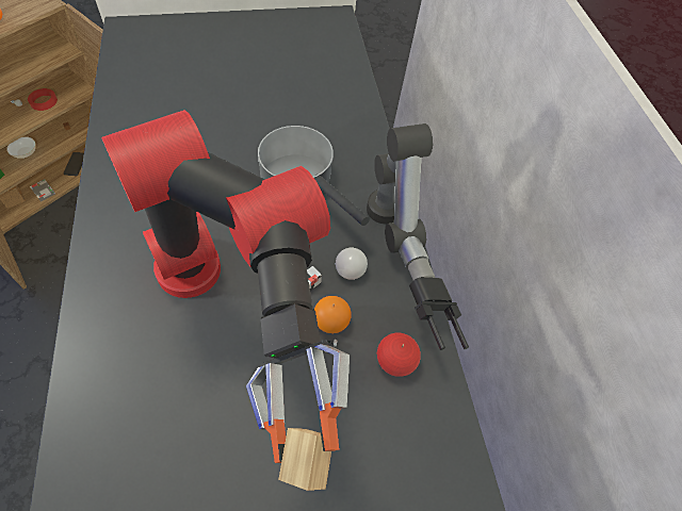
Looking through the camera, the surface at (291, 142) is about 120.2 centimeters away.
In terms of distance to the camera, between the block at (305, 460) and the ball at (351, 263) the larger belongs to the ball.
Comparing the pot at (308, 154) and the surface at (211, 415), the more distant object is the pot at (308, 154).
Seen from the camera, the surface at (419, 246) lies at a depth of 99.7 centimeters.
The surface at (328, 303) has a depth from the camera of 95.3 centimeters.
